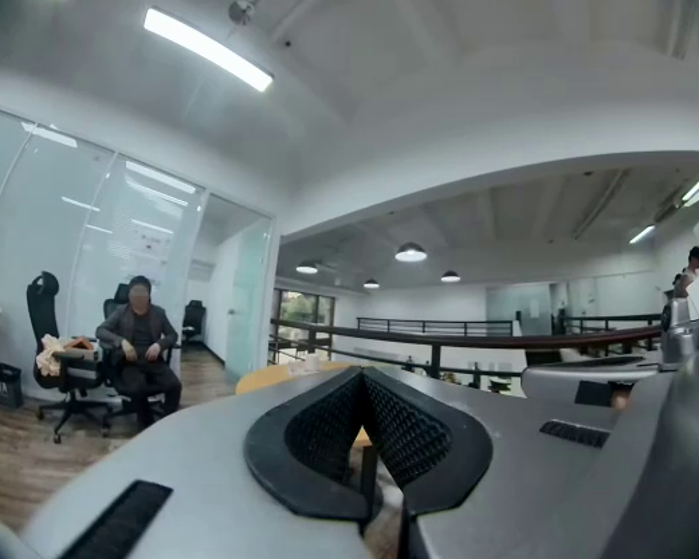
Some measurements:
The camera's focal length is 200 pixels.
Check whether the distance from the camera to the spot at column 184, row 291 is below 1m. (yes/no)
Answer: no
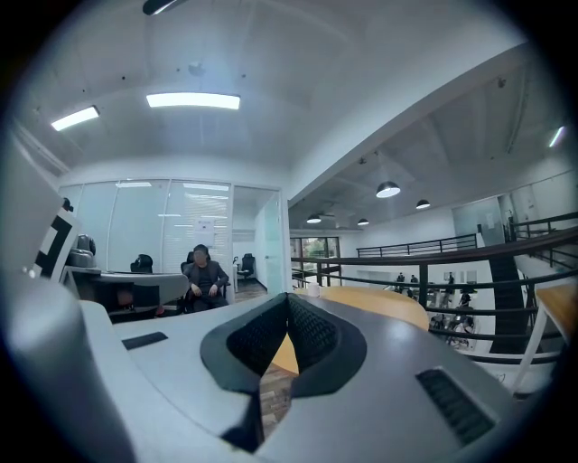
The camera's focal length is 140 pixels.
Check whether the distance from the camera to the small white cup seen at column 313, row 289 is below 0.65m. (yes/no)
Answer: no
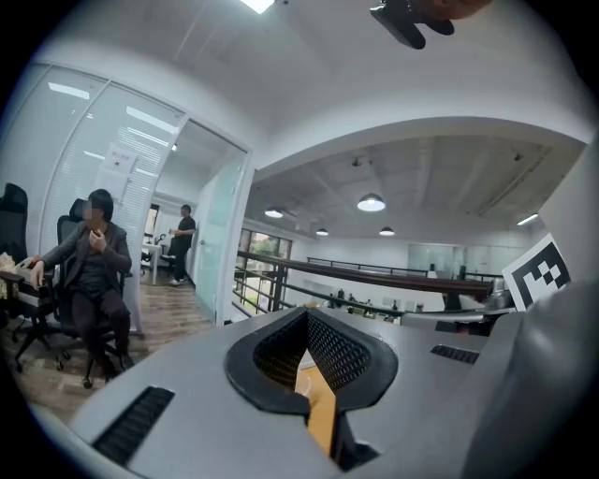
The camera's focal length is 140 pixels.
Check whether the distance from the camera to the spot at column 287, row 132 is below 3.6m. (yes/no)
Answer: yes
